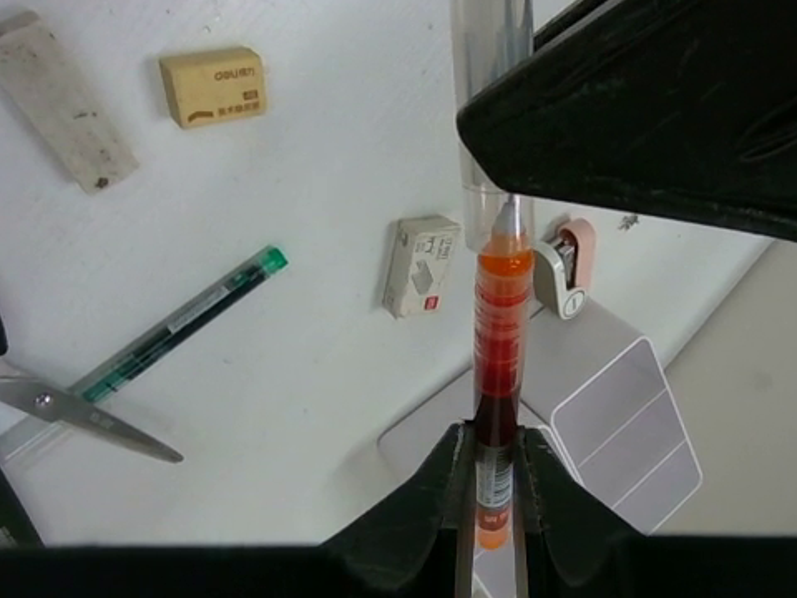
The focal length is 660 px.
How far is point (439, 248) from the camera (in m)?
0.345
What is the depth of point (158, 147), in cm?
23.8
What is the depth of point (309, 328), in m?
0.338
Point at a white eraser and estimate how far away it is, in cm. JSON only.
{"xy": [20, 50], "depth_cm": 18.8}
